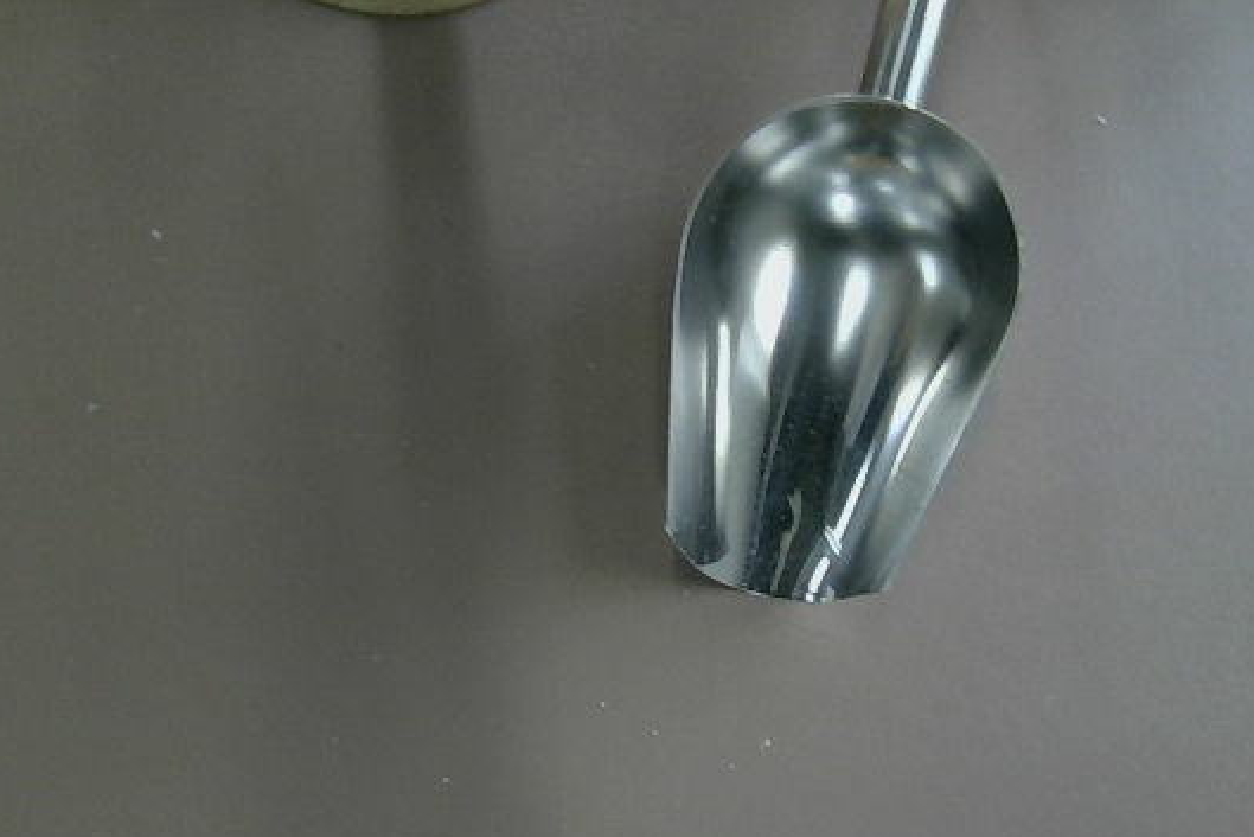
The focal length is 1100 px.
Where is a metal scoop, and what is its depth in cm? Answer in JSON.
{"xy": [849, 266], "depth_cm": 32.4}
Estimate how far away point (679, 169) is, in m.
0.350
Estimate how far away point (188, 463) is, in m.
0.341
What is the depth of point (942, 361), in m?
0.321
